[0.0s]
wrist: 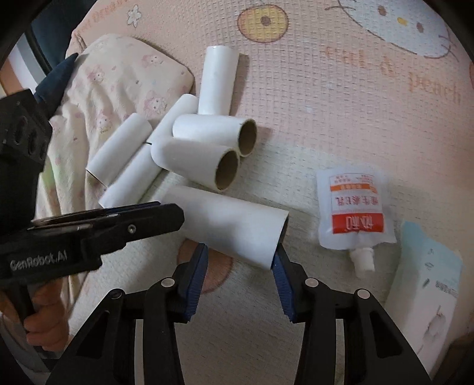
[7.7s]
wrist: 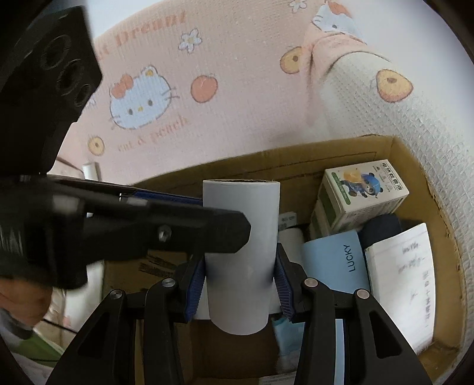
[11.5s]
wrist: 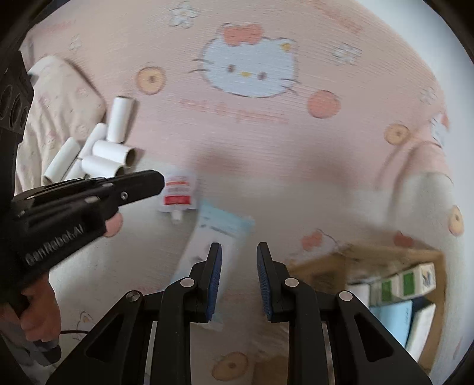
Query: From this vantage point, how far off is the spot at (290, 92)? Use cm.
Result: 28.4
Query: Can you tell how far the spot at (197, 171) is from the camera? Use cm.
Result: 33.5
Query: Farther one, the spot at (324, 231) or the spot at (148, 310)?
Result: spot at (324, 231)
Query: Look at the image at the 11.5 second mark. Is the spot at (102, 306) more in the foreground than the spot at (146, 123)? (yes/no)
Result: Yes.
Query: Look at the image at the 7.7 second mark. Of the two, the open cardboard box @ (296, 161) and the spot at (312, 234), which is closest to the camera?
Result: open cardboard box @ (296, 161)
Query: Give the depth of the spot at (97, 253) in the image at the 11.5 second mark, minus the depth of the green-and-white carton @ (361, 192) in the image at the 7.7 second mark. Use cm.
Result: 10.5
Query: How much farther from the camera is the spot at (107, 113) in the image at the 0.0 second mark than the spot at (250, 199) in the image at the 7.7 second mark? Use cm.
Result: 10.8
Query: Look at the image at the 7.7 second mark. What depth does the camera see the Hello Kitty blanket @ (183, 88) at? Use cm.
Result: 34.5
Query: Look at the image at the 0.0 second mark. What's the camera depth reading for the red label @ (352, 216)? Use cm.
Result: 12.2
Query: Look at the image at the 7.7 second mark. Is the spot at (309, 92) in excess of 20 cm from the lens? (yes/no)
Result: Yes.
